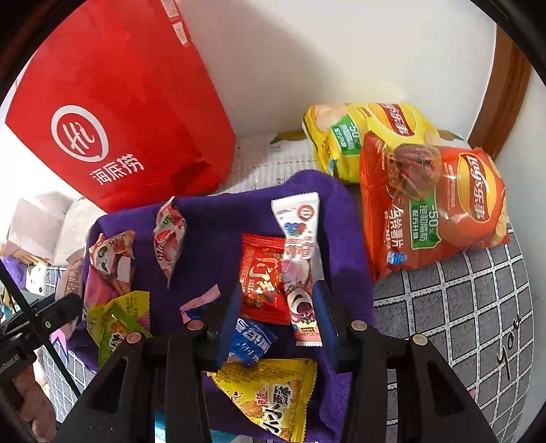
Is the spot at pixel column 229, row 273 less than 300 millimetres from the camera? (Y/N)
Y

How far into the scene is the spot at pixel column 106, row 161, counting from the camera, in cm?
Approx. 16.2 centimetres

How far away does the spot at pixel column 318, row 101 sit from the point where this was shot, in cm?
Approx. 24.6 centimetres

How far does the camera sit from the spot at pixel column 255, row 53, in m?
Approx. 0.182 metres

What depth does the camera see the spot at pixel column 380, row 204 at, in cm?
Approx. 14.8 centimetres

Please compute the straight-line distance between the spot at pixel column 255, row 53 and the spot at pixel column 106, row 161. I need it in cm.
Approx. 21.1 centimetres

